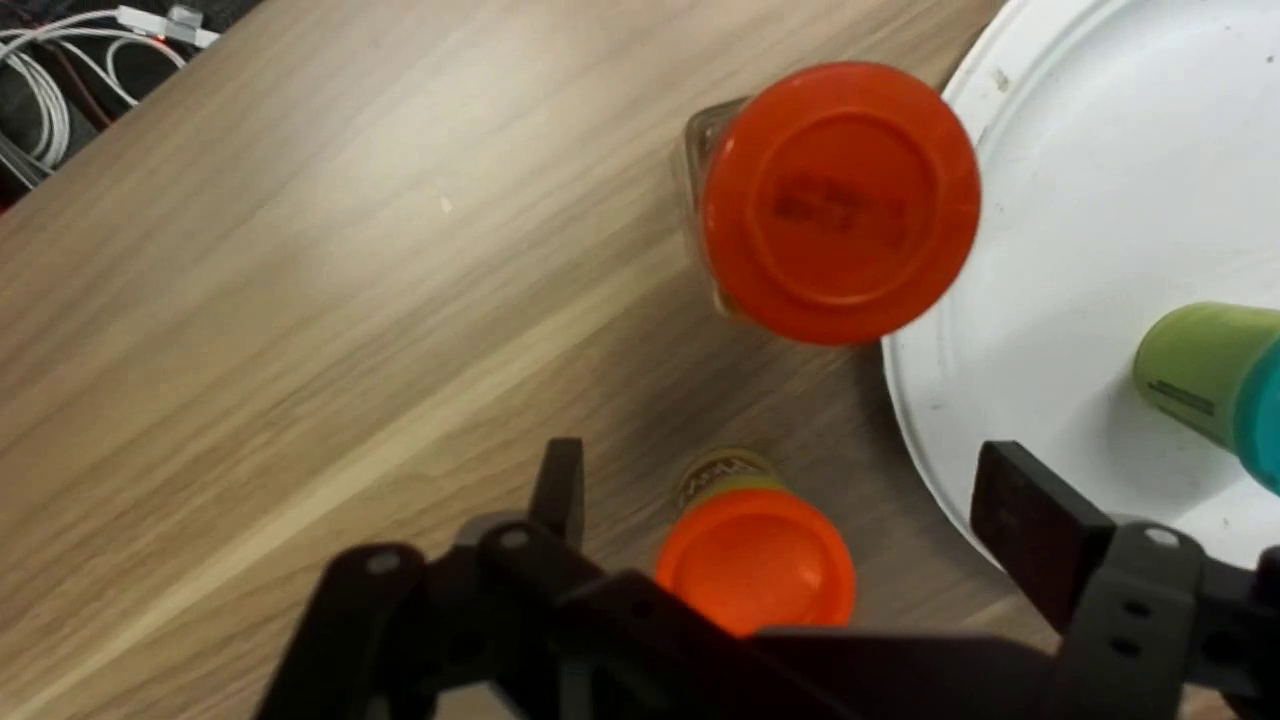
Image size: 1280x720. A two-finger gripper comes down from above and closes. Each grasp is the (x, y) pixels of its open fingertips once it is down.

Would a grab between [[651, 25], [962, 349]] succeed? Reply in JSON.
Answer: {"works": true}

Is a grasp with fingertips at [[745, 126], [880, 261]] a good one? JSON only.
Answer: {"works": false, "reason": "too_narrow"}

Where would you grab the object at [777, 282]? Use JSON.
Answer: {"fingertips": [[771, 371], [841, 24]]}

